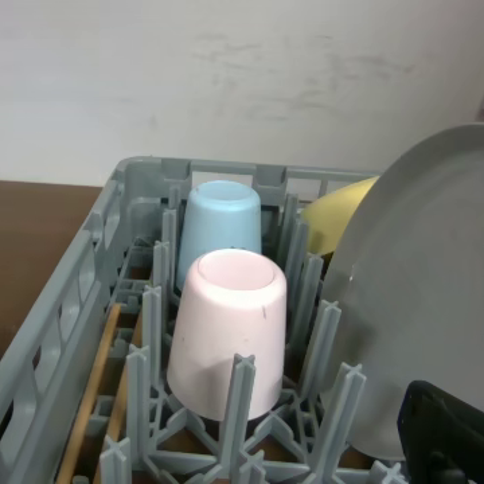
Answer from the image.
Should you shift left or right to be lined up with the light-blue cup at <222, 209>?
right
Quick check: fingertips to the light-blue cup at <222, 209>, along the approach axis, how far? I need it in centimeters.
23.6
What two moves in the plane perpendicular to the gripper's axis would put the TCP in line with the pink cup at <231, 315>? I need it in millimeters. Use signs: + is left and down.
-26, 60
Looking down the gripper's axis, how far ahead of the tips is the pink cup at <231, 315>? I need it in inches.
4.8
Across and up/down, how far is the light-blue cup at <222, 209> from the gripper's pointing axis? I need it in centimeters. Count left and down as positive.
-2.9, 4.3
